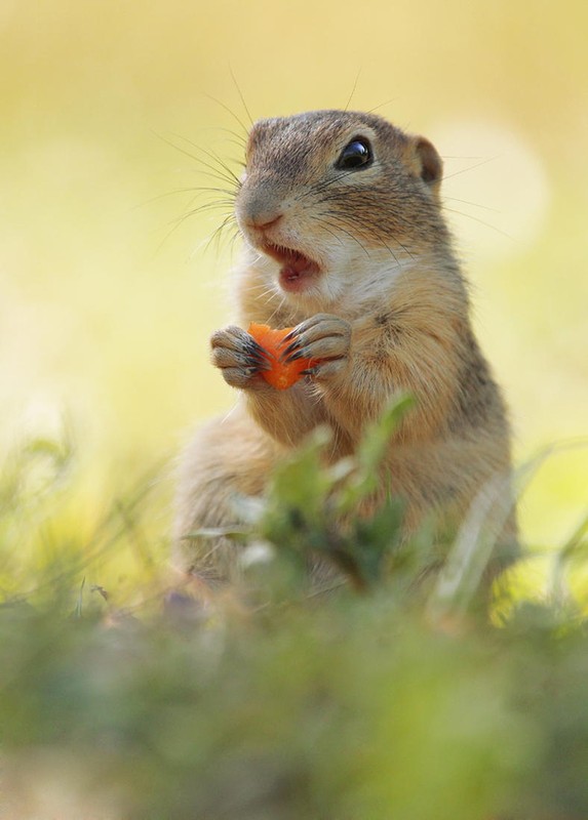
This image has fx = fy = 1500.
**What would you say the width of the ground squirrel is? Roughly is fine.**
6cm

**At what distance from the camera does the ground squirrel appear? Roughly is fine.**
37cm

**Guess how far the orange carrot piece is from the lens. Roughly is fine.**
33cm

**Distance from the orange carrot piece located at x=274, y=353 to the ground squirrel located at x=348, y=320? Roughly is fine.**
4cm

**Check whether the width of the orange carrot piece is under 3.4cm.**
Yep

